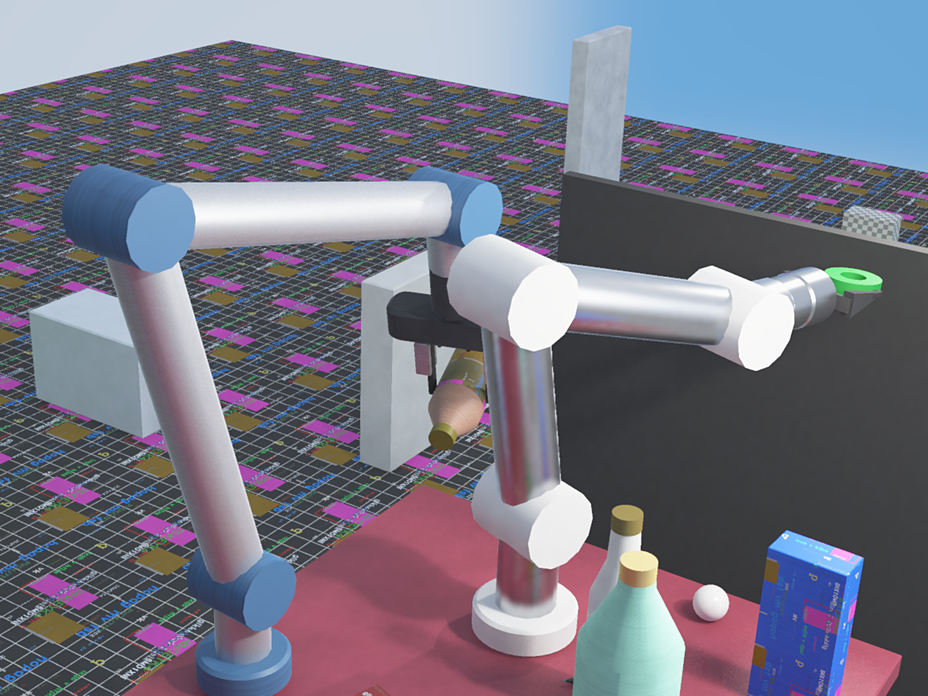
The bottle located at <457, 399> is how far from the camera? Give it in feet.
5.4 ft
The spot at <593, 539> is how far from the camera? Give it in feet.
7.2 ft
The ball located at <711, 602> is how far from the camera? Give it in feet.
5.2 ft
